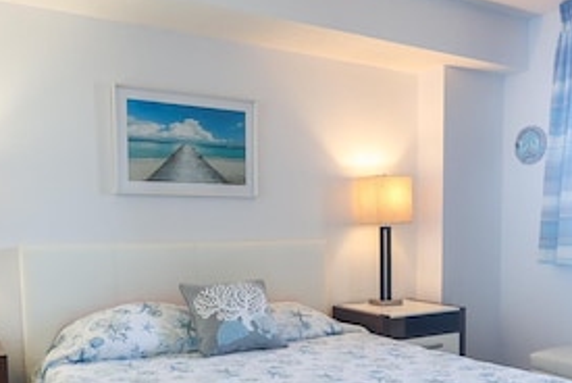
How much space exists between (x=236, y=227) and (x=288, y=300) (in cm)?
52

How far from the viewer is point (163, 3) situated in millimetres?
3110

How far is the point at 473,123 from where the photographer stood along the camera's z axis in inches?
166

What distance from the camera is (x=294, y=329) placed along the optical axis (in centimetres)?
307

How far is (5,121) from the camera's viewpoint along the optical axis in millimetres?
3125

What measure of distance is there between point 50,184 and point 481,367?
2205 millimetres

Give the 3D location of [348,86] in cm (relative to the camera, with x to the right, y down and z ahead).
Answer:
(41, -65, 406)

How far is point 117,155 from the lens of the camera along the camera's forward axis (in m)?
3.30

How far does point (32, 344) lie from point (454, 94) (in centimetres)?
290

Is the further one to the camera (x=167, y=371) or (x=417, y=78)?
(x=417, y=78)

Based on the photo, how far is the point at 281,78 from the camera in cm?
383

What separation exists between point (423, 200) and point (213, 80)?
1.59 metres

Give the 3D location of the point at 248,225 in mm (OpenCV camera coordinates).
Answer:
(-207, 212, 3655)

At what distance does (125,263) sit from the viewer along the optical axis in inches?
127

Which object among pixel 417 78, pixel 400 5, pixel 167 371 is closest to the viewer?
pixel 167 371

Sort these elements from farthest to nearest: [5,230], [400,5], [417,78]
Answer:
[417,78] → [400,5] → [5,230]

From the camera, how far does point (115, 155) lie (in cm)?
330

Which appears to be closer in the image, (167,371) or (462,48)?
(167,371)

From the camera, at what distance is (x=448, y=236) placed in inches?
159

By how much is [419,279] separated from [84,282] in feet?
7.18

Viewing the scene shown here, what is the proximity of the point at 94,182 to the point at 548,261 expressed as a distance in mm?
2713

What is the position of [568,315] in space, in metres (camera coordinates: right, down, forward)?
(1.82, 0.79, 3.78)

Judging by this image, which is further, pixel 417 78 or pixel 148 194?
pixel 417 78
